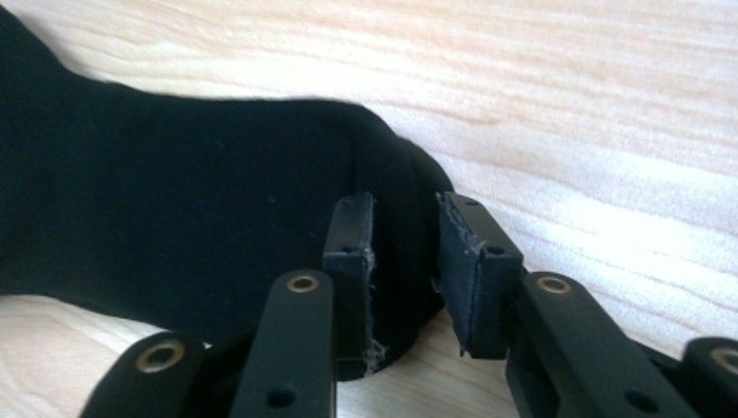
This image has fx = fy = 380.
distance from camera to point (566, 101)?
0.133 m
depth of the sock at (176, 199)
0.125 m
